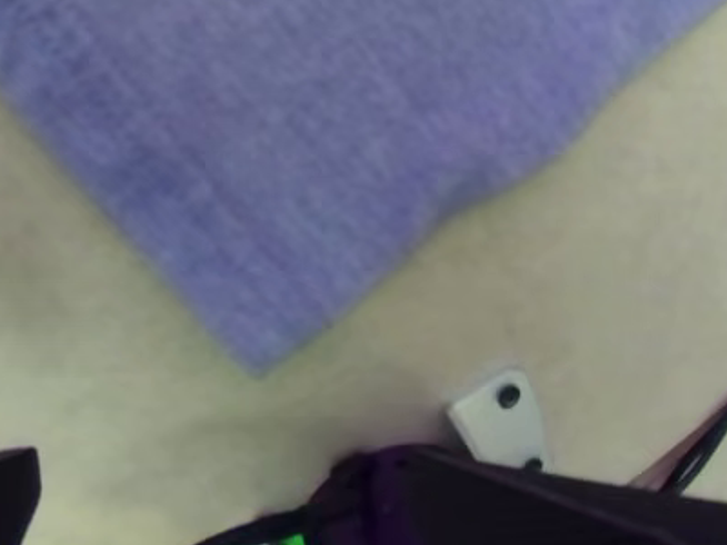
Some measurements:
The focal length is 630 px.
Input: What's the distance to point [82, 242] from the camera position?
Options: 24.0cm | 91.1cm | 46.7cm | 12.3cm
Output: 12.3cm
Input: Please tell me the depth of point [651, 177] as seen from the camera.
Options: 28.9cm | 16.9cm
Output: 16.9cm
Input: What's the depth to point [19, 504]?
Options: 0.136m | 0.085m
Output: 0.085m
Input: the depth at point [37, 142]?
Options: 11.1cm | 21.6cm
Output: 11.1cm
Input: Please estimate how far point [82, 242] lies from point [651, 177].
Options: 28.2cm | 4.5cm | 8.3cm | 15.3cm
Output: 15.3cm
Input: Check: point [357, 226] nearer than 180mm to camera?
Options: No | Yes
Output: Yes
